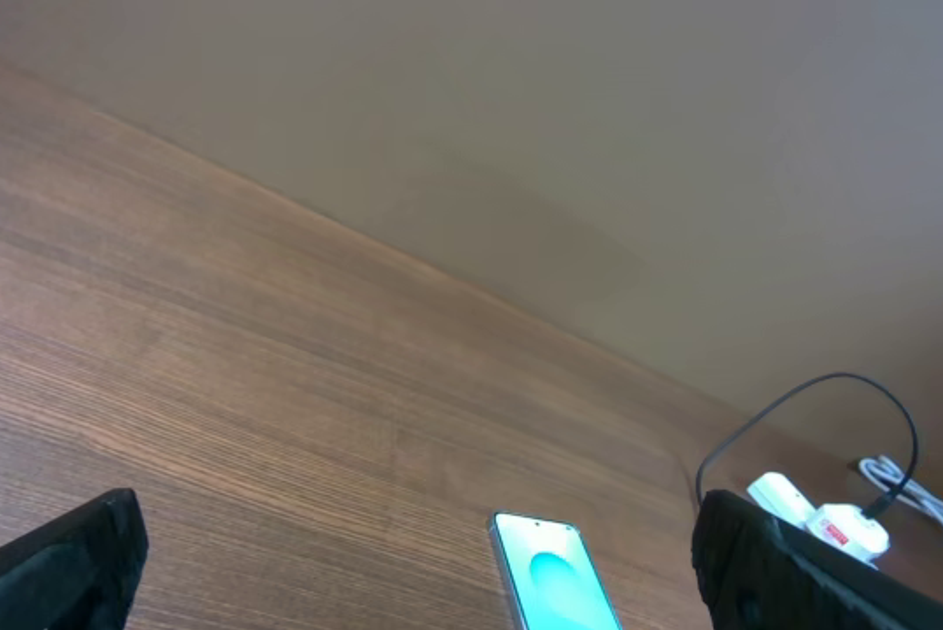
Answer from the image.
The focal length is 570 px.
1. What's the forward offset of the phone from the fingertips along the tool axis, in meters? A rough figure will do. Tell me briefly.
It's 0.16 metres.
2. The gripper needs to line up with the phone; what side-to-side move does that take, in meters? A rough figure will do. Tell me briefly.
Maybe 0.07 metres to the right.
3. To aim the TCP right at the phone, is that up or down in the image? Tell me briefly.
Move the hand down.
